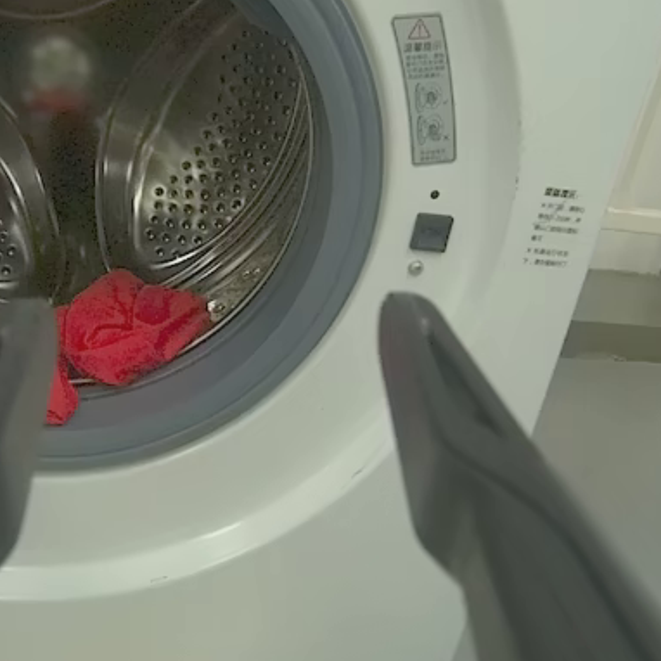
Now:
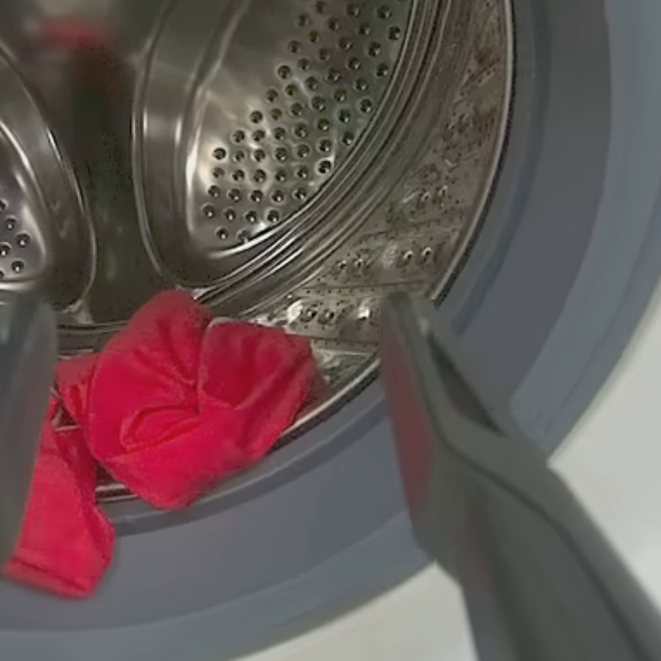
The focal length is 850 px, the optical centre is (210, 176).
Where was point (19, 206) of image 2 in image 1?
[11, 225]
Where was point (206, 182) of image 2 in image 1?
[149, 212]
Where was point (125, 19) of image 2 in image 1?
[94, 93]
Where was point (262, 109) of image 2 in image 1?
[190, 160]
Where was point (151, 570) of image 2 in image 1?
[101, 412]
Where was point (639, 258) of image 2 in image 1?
[355, 226]
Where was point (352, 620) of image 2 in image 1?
[215, 439]
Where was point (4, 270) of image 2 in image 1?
out of view
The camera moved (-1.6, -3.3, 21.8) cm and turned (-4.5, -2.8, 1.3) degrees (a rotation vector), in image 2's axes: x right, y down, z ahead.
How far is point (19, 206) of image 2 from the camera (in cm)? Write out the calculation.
Same point in image 1: (11, 225)
Lens distortion: small
With the camera's turn undone = (11, 225) rotated by (4.5, 2.8, -1.3) degrees = (55, 162)
Shift in y = 162 - 206 = -44 px
Pixels from centre = 162 - 176 = -14 px
Depth = (focal length * move down - pixels from centre * move ahead) / shift = (850 * (-3.3) - (-14) * 21.8) / (-44) = (-2805 - (-305.2)) / (-44) = -2499.8 / (-44) = 56.8 cm
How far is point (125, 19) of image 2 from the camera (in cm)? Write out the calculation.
Same point in image 1: (94, 93)
Lens distortion: small
With the camera's turn undone = (94, 93) rotated by (4.5, 2.8, -1.3) degrees = (132, 28)
Shift in y = 28 - 19 = 9 px, too small to triangulate
Depth ≈ 52.1 cm
